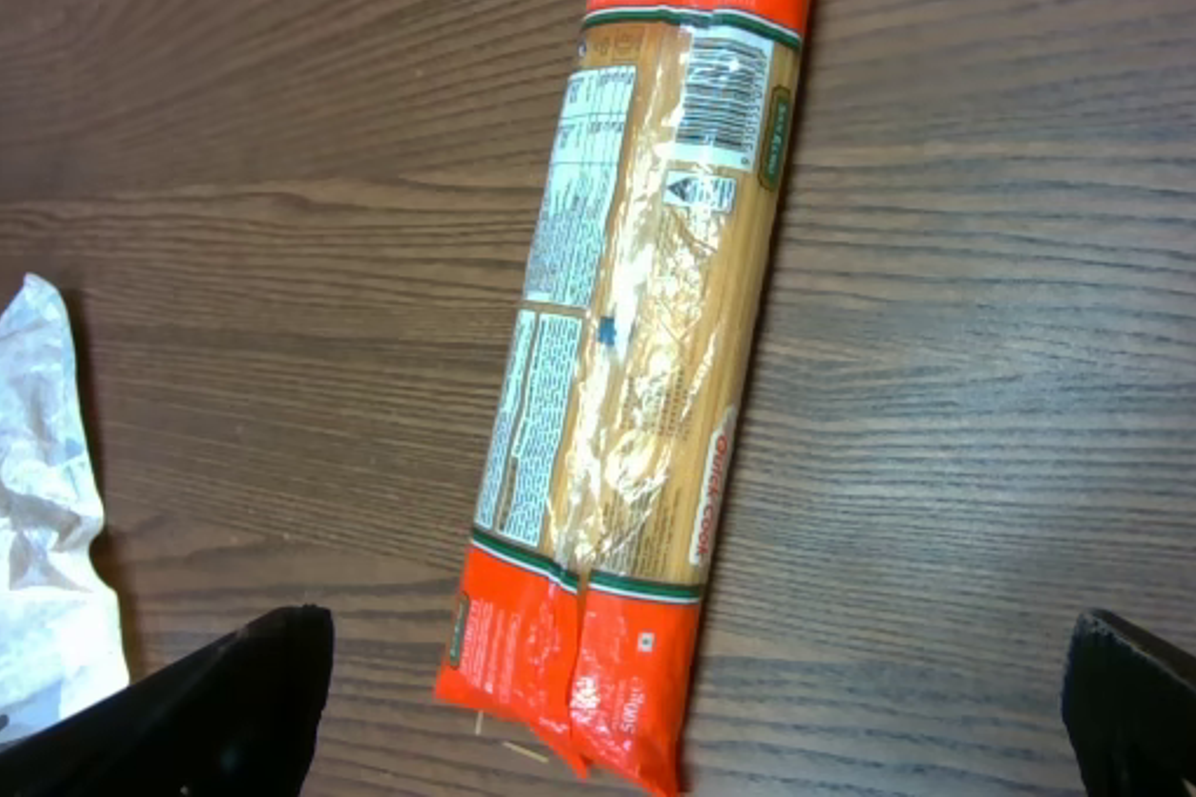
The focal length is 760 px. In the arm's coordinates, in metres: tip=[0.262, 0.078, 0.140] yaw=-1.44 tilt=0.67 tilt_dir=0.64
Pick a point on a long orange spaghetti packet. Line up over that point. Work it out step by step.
Long orange spaghetti packet: at (641, 355)
Going straight down, the gripper lands at: (871, 552)
Offset right in the picture ≈ -0.065 m
Offset up in the picture ≈ 0.060 m
Picture right, in the arm's axes = (cos(yaw), sin(yaw)) = (cos(-1.44), sin(-1.44)) = (0.130, -0.991)
Picture up, in the arm's axes = (-sin(yaw), cos(yaw)) = (0.991, 0.130)
Move = offset right × picture right + offset up × picture up = -0.065 × (0.130, -0.991) + 0.060 × (0.991, 0.130) = (0.051, 0.072) m
Target = tip + move = (0.262, 0.078) + (0.051, 0.072) = (0.313, 0.150) m
Distance to move = √(0.051² + 0.072²) = 0.088 m
Lined up to begin with (within 0.02 m)? 0.088 ≥ 0.02, so no
